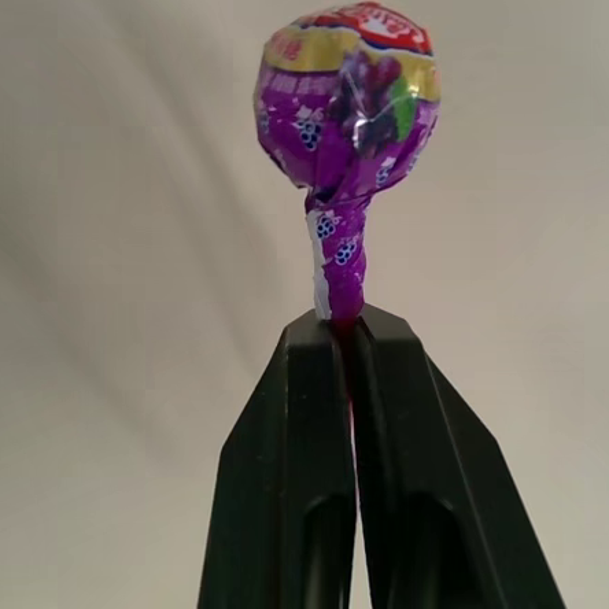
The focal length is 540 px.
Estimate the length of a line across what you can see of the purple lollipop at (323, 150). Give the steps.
Physical size ≈ 2.2 cm
Edge pixels: (257, 123), (399, 181)
Size in pixels = √((399 − 257)² + (181 − 123)²) = 153 px
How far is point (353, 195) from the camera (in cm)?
7.6
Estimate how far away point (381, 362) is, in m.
0.074
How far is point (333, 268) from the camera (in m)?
0.082
